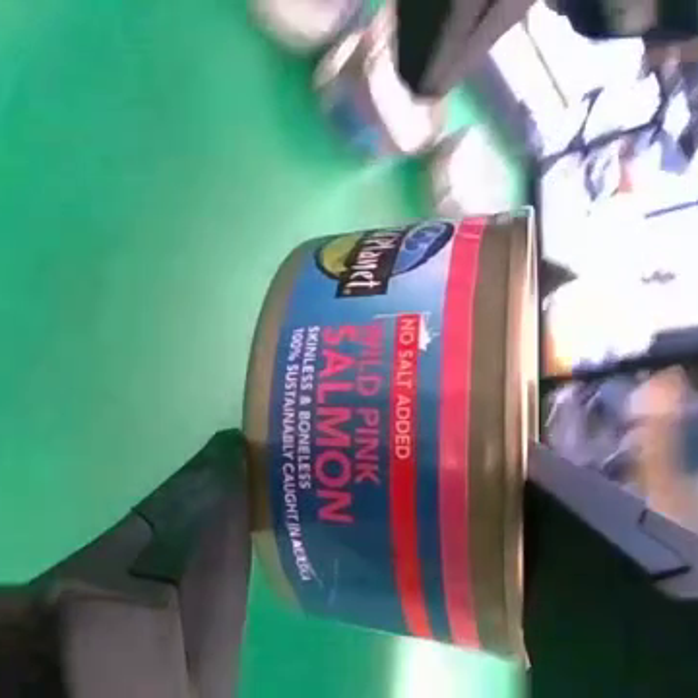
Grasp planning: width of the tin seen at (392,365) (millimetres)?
43 mm.
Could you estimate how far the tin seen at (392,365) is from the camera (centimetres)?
9.0 cm.
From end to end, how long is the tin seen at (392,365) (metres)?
0.066 m.
